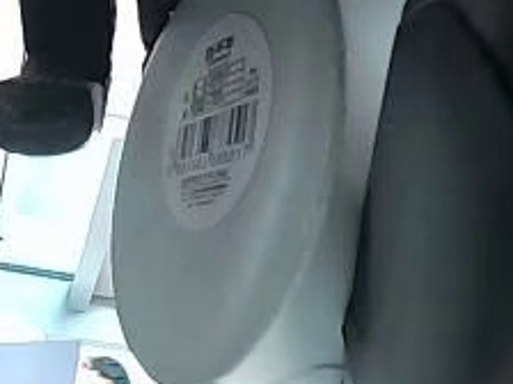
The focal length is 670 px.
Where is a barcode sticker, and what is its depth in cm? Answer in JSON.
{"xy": [221, 106], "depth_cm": 9.4}
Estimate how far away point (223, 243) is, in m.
0.09
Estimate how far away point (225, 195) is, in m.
0.09
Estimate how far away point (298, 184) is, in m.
0.07
